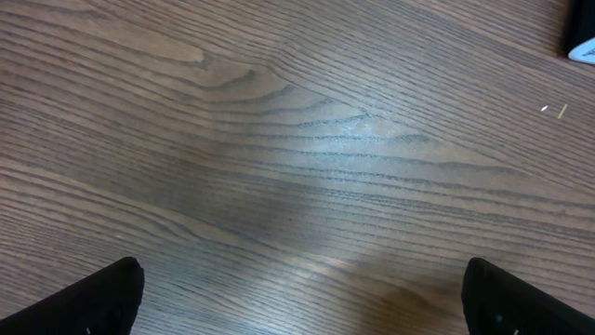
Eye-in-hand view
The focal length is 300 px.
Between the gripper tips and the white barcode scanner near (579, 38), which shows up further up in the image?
The white barcode scanner near (579, 38) is further up in the image.
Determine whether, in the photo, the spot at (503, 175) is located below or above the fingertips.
In the photo, the spot at (503, 175) is above the fingertips.
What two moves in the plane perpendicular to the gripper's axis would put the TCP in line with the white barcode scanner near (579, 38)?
Aligning the claw with the white barcode scanner near (579, 38) in the gripper's frame takes 21.8 centimetres to the right and 6.0 centimetres up.
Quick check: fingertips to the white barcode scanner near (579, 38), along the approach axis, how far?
Around 18.3 centimetres forward.
